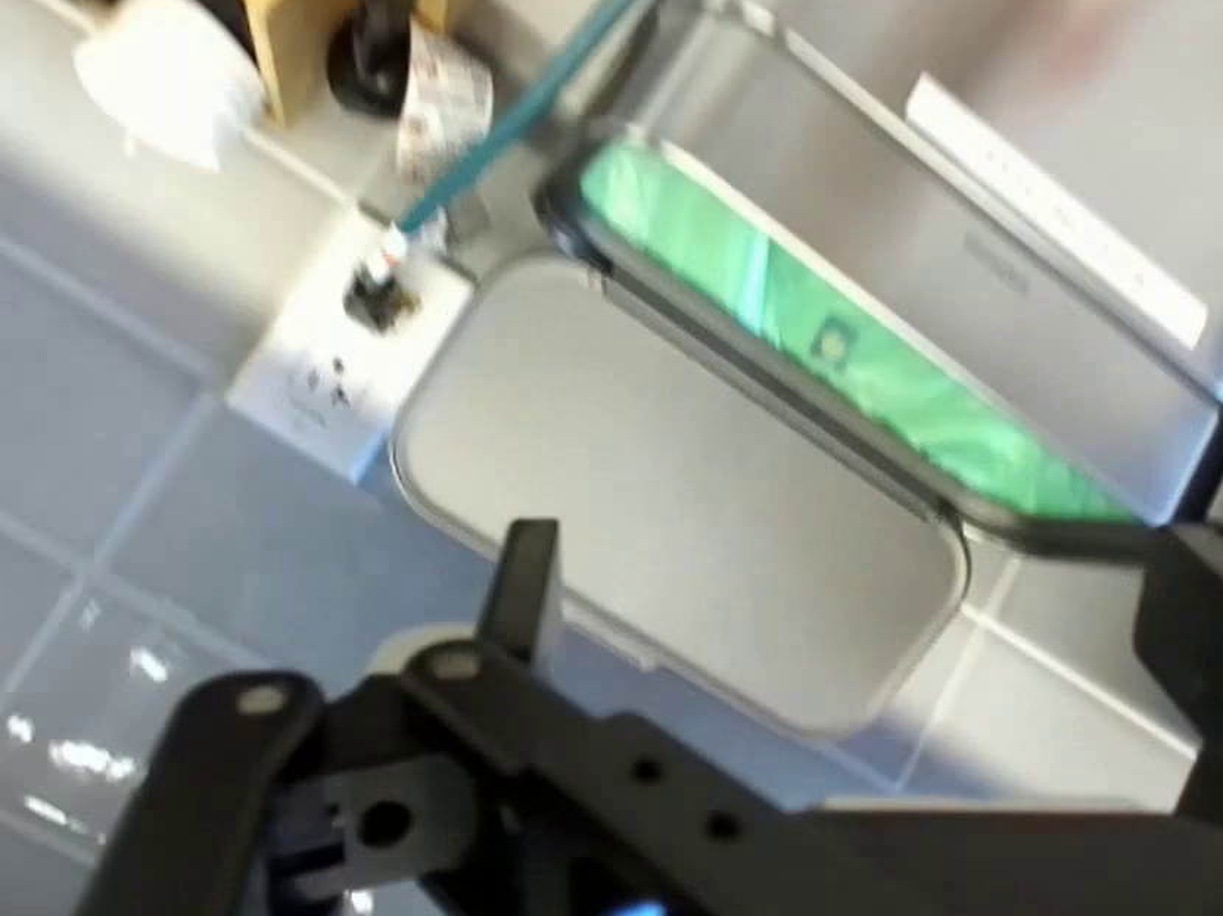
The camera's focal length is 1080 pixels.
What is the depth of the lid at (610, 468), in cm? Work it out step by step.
True size ≈ 30.7 cm
Edge pixels: (442, 350), (907, 677)
Size in the image = sqrt((907 - 442)^2 + (677 - 350)^2) = 568 px
Distance = focal length * true size / size in the image = 1080 * 30.7 / 568 = 58.4 cm
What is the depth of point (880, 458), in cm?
39.2
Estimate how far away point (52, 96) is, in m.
0.512
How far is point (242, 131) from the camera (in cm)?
48.5
